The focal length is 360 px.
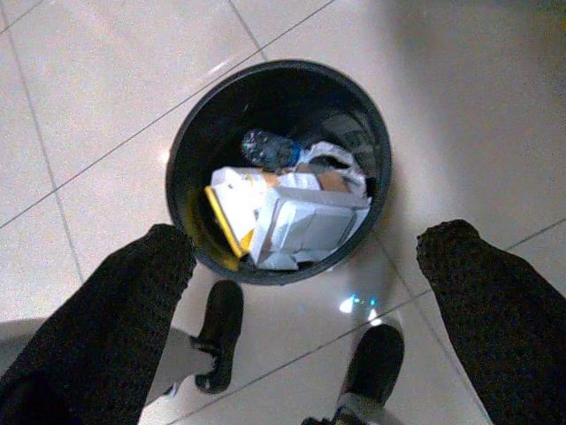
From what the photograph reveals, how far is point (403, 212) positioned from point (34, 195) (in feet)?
2.64

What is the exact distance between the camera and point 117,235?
73.1 cm

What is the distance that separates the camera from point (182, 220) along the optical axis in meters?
0.41

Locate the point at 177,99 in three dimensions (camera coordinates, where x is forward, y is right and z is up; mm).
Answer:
(758, -220, 231)

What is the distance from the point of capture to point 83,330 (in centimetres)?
6.1

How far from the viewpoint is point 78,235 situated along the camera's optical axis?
2.502 feet

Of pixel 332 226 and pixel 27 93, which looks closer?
pixel 332 226

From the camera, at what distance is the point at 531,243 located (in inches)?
20.44

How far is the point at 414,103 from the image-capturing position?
60.0cm

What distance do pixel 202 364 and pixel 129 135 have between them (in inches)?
19.77

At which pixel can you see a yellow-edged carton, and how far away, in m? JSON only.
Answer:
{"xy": [225, 218], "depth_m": 0.458}

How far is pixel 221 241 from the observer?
45.9 centimetres

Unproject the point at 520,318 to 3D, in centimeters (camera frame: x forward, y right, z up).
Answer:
(6.6, 4.4, -2.0)

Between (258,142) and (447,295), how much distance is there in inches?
16.20

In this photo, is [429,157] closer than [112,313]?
No

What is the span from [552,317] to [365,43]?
26.60 inches

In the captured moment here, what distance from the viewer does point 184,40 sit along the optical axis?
0.79m

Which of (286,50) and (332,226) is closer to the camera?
(332,226)
